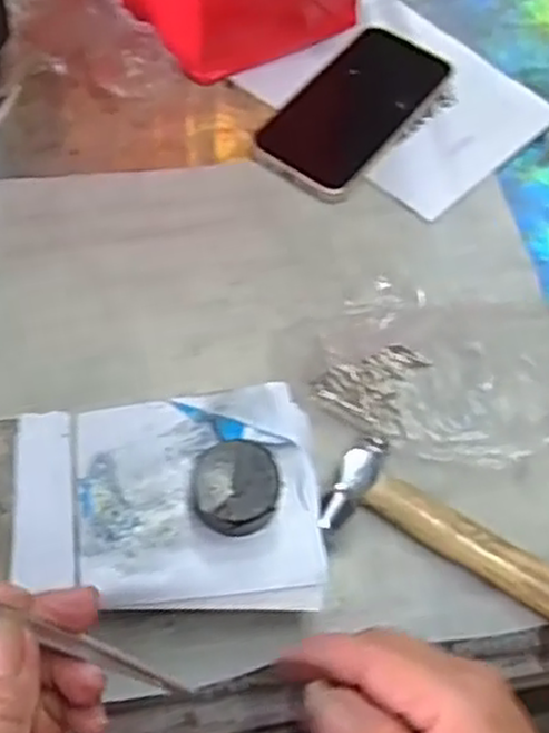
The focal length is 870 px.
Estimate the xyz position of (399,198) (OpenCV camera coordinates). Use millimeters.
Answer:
(77, -104, 538)

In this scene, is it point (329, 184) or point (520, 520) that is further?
point (329, 184)

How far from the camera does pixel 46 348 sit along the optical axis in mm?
475

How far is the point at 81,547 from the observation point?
386 mm

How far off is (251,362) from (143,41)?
245 millimetres

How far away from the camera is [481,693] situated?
31.0cm

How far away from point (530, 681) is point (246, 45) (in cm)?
41.1

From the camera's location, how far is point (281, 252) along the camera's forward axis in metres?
0.515

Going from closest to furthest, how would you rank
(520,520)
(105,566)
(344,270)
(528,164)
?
(105,566)
(520,520)
(344,270)
(528,164)

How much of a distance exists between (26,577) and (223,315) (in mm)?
182

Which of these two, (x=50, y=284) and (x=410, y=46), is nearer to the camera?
(x=50, y=284)

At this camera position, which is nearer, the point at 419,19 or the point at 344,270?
the point at 344,270

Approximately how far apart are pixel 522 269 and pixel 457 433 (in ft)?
0.378

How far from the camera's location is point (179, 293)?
502 mm

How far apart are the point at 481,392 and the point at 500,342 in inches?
1.31

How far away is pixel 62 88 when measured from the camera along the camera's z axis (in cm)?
56.4

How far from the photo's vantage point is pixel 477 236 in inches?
20.81

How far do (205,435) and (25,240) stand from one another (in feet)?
0.594

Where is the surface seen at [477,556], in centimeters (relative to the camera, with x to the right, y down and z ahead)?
(9.6, 9.0, 42.5)

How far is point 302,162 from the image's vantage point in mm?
539

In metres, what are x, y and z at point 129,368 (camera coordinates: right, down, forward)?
(-0.079, 0.001, 0.473)

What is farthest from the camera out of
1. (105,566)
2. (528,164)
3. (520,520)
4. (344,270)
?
(528,164)

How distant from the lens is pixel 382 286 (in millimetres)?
502
